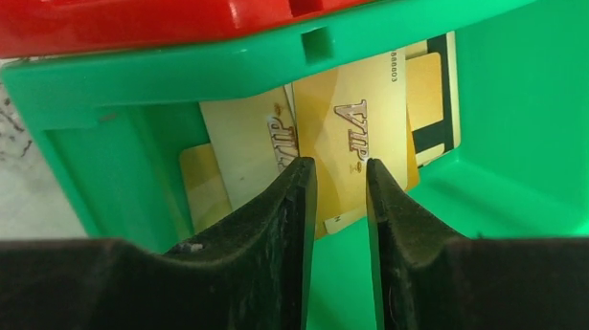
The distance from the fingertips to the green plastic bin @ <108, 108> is 7.8 cm.
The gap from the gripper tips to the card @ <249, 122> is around 3.8 cm.
